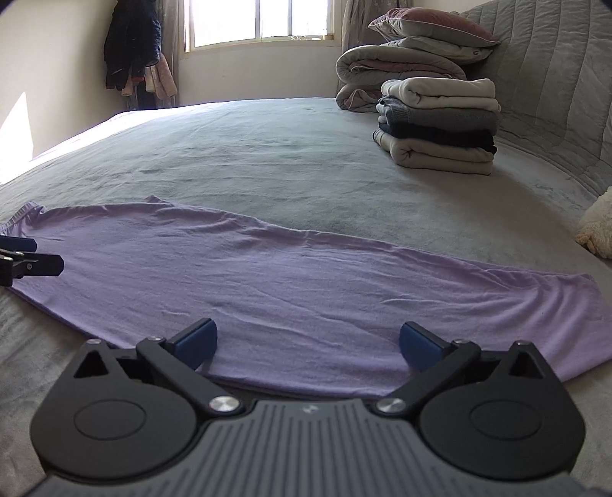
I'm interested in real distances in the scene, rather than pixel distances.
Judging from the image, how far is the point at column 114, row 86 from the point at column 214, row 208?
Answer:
2692 mm
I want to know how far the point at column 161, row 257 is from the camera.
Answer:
212 mm
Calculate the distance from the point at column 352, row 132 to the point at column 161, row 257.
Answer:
538 mm
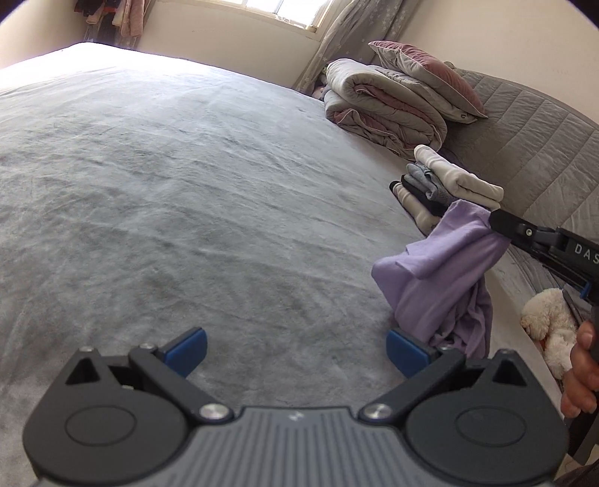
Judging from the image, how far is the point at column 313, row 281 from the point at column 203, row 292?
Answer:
110 mm
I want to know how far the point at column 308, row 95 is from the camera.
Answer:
2011 mm
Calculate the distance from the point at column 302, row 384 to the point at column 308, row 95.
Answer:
2347 mm
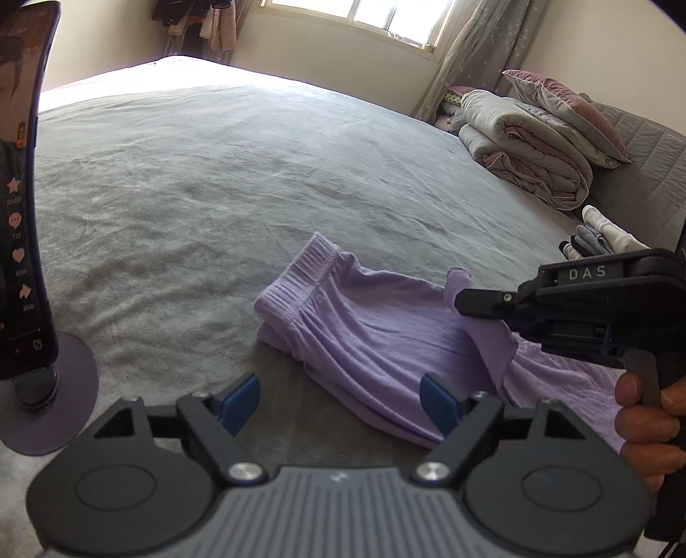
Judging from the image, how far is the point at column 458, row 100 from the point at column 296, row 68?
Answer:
1229 mm
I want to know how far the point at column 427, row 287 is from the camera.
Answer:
275 mm
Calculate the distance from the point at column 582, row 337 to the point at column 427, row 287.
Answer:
142 mm
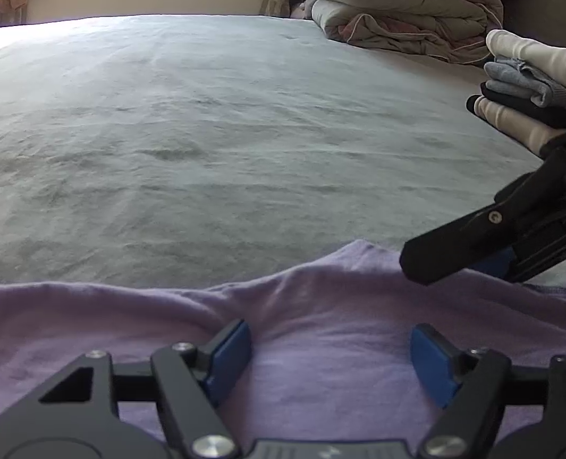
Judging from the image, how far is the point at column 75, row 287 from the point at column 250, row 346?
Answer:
77 mm
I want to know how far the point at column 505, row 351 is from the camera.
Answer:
151 mm
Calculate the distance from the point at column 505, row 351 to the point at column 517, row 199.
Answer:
71 mm
